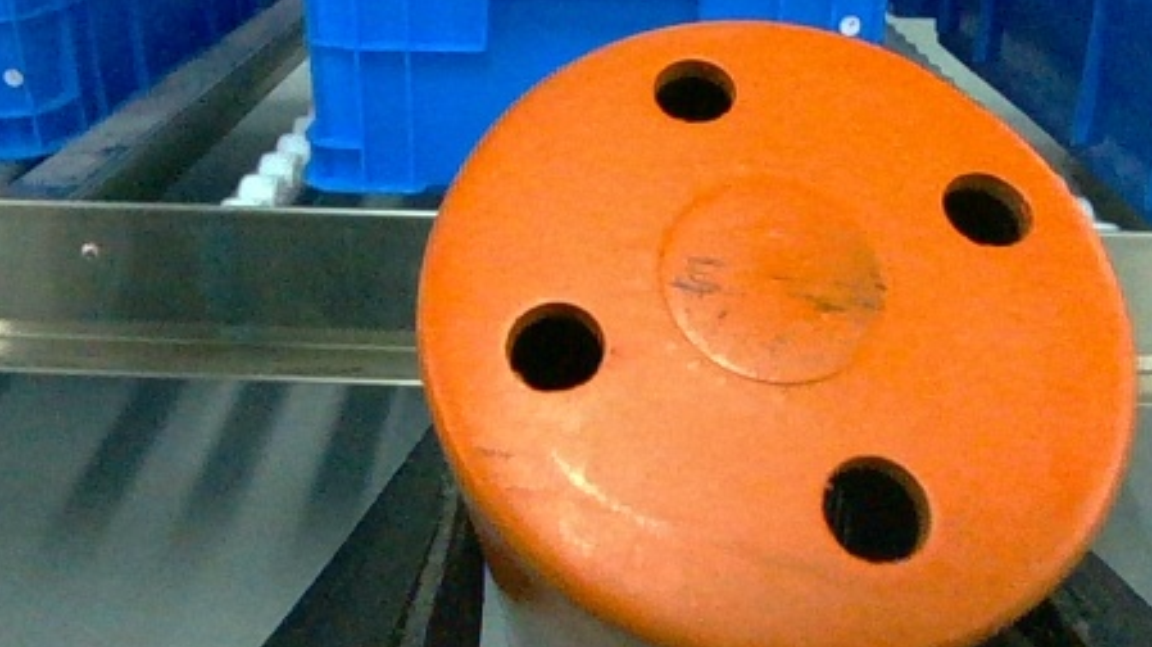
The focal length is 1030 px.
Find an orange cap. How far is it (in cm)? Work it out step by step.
Pixel: (773, 329)
Edge pixels: (451, 191), (1105, 518)
Size in the image = sqrt((1105 - 451)^2 + (518 - 191)^2) = 731 px
True size ≈ 4.7 cm
Distance = focal length * true size / size in the image = 1030 * 4.7 / 731 = 6.6 cm
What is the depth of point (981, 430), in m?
0.064
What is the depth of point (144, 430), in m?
0.914
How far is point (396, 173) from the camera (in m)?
0.554
